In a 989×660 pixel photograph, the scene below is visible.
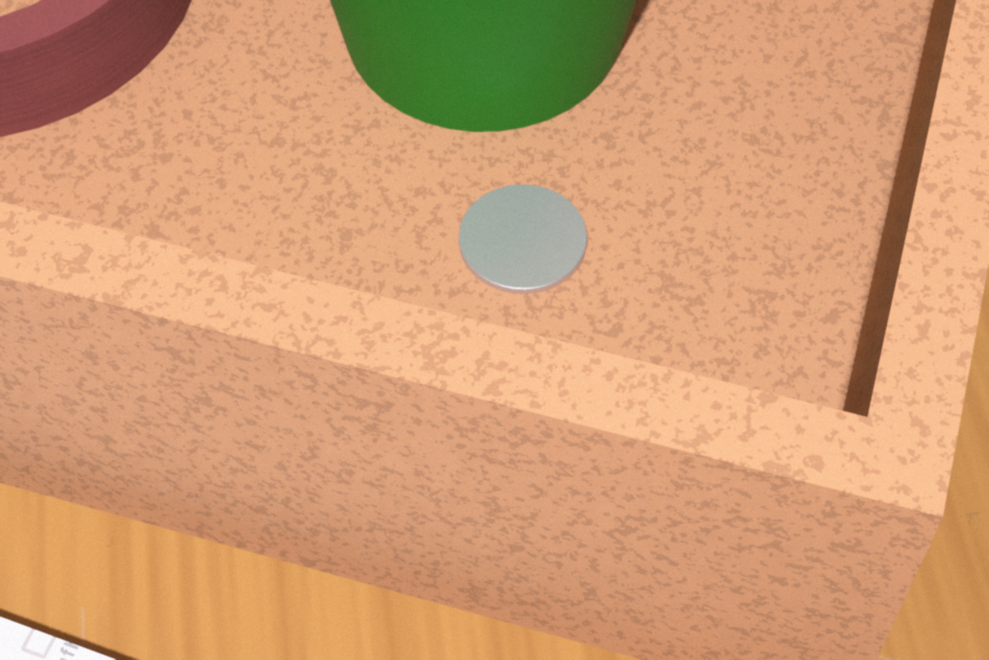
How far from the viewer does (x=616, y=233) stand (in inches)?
13.80

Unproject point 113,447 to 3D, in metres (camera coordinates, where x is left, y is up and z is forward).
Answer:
(0.064, -0.020, 0.297)

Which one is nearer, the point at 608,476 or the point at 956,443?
the point at 608,476

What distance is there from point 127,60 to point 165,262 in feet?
0.395

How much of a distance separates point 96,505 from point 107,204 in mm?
66

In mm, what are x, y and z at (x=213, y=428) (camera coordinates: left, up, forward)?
(44, -15, 280)

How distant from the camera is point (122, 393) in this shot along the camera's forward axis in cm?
27.9

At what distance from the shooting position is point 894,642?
1.009 feet

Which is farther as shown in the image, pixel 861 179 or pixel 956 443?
pixel 861 179

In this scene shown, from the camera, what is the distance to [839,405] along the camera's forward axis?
0.329m

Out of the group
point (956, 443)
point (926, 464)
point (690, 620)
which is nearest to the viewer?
point (926, 464)

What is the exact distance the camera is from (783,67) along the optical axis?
373 millimetres

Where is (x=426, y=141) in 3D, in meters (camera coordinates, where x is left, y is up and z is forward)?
(0.014, 0.038, 0.363)

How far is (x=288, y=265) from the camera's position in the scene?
347 mm

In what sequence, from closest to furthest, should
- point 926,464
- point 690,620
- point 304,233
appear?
1. point 926,464
2. point 690,620
3. point 304,233

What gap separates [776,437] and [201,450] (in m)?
0.097

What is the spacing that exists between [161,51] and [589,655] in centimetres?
16.0

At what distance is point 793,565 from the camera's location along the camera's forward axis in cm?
26.1

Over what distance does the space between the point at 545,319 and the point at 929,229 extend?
9.5cm

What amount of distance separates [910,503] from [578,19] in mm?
133

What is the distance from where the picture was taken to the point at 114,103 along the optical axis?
0.369 m

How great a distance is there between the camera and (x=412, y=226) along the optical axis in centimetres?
35.2

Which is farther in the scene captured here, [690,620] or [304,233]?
[304,233]
